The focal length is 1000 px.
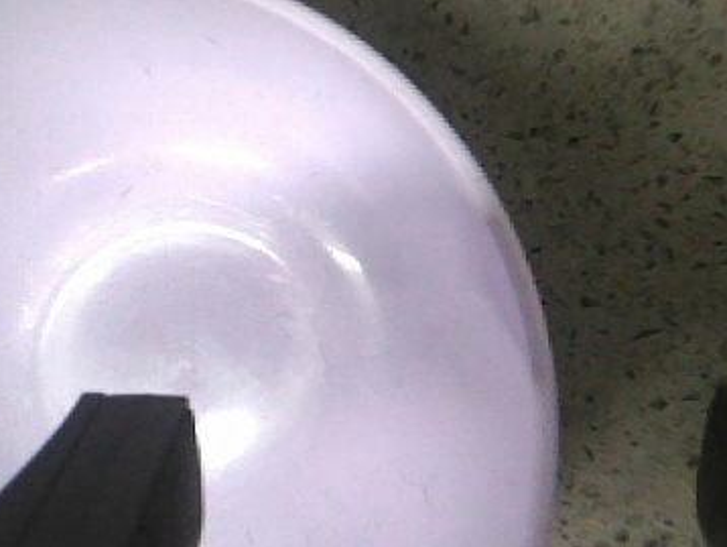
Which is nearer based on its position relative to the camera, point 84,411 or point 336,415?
point 84,411

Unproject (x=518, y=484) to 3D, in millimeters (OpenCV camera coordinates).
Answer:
(22, 30, 145)

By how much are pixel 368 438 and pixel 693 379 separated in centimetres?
6.3

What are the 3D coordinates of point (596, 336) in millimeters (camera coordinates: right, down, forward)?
(45, 12, 192)

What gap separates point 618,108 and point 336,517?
0.091 metres

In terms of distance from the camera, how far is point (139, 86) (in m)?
0.168

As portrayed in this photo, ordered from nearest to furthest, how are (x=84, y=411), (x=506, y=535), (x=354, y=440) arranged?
1. (x=84, y=411)
2. (x=506, y=535)
3. (x=354, y=440)

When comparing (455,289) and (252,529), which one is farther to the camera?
(252,529)

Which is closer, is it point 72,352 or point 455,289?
point 455,289

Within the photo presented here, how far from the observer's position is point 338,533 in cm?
17.8

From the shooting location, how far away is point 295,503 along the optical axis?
0.606ft

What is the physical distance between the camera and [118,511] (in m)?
0.093

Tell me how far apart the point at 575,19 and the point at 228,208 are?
0.246 feet

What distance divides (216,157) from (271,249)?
0.063ft

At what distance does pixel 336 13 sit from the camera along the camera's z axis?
19.3cm

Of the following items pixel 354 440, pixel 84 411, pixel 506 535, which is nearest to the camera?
pixel 84 411

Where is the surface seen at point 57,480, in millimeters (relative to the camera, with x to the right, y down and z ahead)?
(-27, 18, 96)

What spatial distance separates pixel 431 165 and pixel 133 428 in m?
0.060

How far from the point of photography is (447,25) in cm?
19.2

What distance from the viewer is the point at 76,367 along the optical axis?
192mm

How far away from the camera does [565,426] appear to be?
19.3cm

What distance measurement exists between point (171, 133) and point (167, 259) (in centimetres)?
2.5

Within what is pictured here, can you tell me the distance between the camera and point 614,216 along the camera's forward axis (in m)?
0.190
